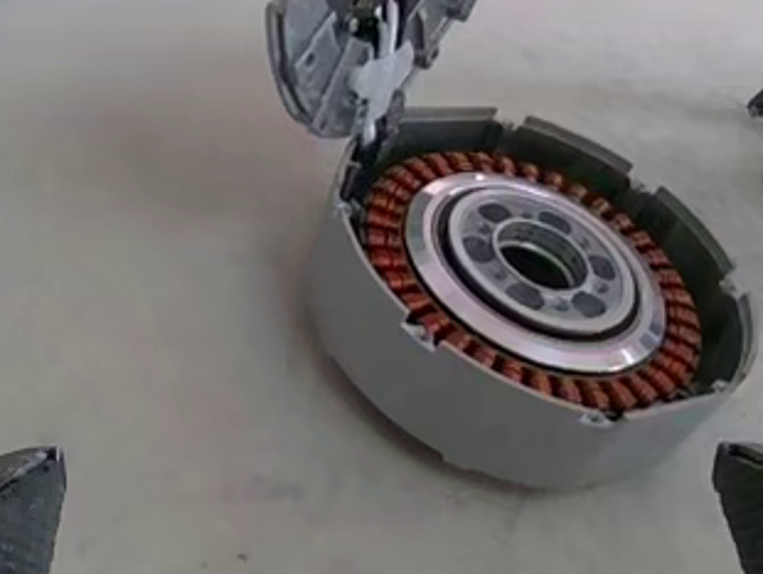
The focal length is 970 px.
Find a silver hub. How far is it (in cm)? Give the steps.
Location: (520, 262)
Edges: (414, 200), (658, 347)
Apparent size = √((658 − 414)² + (347 − 200)²) = 285 px
Real size ≈ 6.1 cm
Depth = focal length × real size ÷ apparent size = 970 × 6.1 ÷ 285 = 20.8 cm
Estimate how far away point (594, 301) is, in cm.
20.6
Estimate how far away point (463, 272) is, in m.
0.200
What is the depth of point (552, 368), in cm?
19.0
